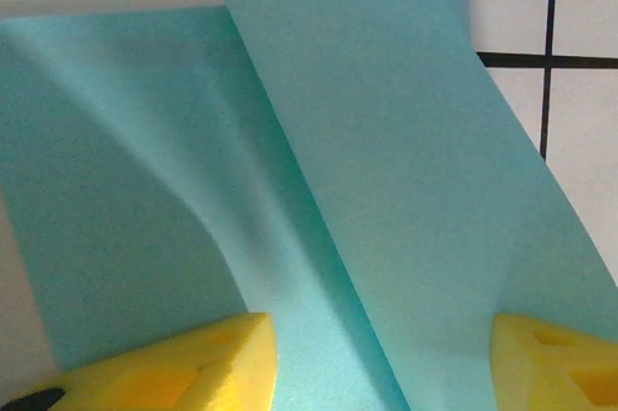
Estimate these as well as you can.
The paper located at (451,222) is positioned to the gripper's right.
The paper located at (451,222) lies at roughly 9 cm from the camera.
